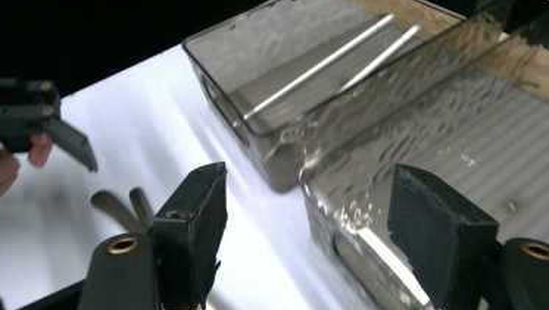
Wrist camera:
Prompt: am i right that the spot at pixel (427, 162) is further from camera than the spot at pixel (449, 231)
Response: yes

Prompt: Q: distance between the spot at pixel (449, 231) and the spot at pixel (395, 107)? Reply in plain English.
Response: Just about 21.1 centimeters.

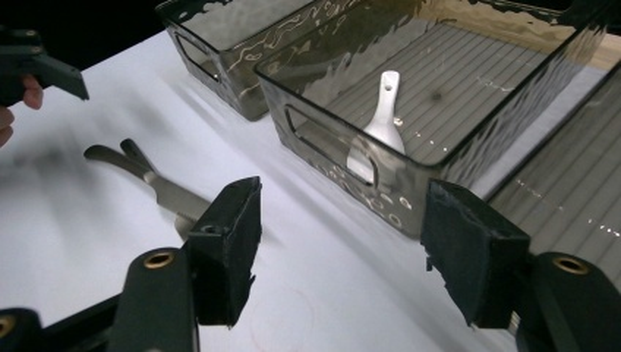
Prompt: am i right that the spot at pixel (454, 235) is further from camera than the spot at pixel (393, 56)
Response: no

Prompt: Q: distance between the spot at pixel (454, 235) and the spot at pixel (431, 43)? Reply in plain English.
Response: Just about 31.6 centimeters.

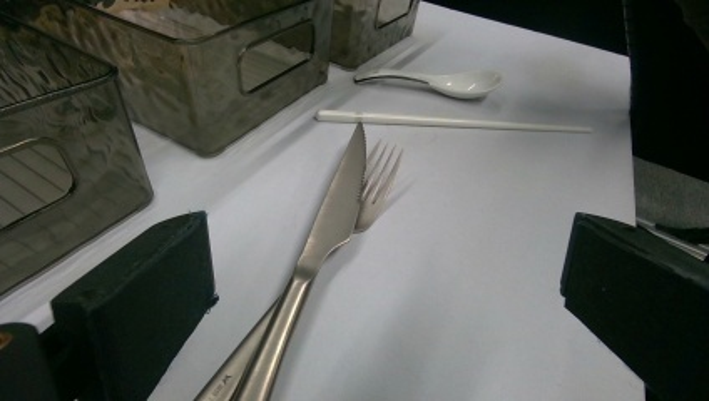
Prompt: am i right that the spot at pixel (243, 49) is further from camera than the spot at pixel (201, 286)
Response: yes

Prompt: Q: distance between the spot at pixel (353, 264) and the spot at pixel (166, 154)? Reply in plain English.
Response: Just about 14.6 centimeters.

